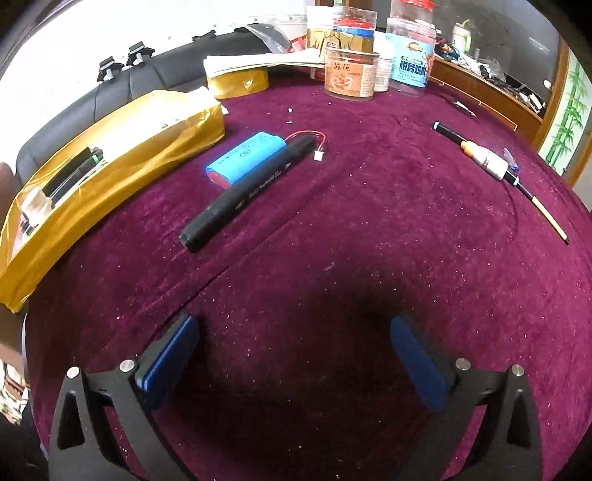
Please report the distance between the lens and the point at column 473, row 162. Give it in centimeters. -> 20.5
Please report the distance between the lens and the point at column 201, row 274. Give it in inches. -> 5.1
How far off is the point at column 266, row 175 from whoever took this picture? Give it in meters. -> 0.164
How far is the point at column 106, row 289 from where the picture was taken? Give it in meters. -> 0.121
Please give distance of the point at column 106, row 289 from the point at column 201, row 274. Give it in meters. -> 0.082
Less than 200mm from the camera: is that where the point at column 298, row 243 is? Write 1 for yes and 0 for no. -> 1
